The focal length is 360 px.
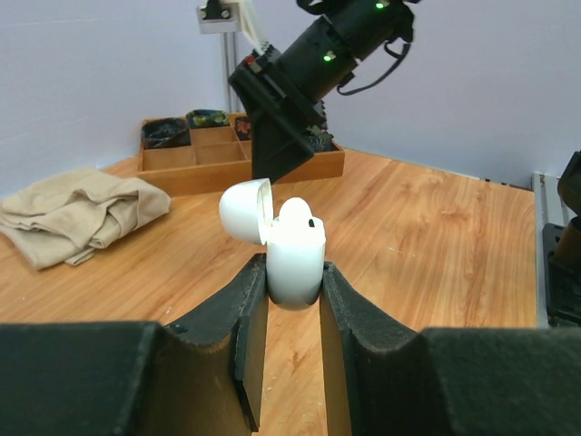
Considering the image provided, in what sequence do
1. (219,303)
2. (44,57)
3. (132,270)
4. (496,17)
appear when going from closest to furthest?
(219,303)
(132,270)
(44,57)
(496,17)

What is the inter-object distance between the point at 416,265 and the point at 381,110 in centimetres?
45.2

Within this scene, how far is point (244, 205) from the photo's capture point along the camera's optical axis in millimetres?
118

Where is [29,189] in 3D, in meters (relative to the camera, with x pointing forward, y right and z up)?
(0.519, -0.395, 0.047)

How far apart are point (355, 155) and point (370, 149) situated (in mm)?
123

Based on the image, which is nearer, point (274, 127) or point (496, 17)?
point (274, 127)

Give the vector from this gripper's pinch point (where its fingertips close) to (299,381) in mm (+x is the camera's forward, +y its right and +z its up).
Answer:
(167, 3, -125)

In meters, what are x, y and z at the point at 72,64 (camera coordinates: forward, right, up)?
(0.579, -0.371, 0.260)

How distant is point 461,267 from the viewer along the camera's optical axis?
45.2cm

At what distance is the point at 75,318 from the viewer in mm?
366

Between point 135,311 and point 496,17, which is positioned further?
point 496,17

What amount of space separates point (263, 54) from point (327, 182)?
1.174 ft

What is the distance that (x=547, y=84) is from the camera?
621 millimetres

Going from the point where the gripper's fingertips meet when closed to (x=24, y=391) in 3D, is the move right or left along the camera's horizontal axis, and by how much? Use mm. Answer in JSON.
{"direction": "left", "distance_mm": 23}

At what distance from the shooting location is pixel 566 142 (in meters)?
0.648

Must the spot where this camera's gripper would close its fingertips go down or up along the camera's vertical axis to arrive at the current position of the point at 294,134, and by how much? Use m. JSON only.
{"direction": "up", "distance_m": 0.096}

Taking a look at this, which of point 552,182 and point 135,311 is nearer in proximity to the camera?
point 135,311

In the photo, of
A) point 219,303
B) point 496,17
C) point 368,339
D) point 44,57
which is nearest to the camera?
point 368,339

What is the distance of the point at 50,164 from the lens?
1.962 ft

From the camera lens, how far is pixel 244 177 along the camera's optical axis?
0.594 meters

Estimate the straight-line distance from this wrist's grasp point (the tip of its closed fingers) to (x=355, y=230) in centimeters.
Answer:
37.5

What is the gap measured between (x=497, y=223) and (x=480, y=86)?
11.67 inches

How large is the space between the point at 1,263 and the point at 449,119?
78.6 cm

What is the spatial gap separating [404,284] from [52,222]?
0.445 m

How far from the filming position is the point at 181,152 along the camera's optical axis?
24.40 inches

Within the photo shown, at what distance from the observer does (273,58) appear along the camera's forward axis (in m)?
0.304

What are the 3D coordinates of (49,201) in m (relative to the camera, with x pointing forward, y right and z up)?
(0.501, -0.353, 0.029)
